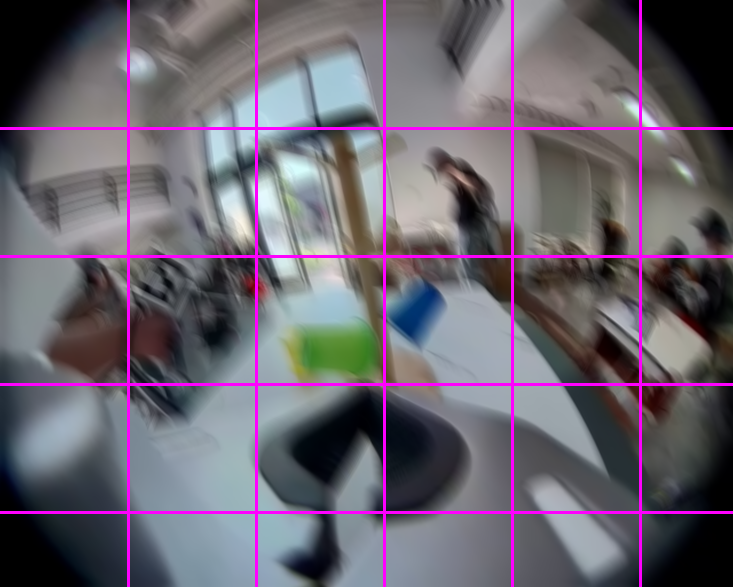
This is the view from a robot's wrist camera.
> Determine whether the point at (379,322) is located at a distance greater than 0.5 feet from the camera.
yes
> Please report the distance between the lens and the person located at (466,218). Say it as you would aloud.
five feet
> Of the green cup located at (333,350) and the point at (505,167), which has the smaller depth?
the green cup located at (333,350)
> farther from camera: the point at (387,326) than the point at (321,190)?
no
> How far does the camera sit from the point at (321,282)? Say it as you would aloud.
eleven feet
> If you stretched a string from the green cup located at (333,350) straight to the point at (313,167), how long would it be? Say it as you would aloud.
eleven feet
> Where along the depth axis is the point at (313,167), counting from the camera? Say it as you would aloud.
eight feet
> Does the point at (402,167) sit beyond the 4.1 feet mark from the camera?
yes
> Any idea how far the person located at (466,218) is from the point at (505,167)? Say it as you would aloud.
five feet
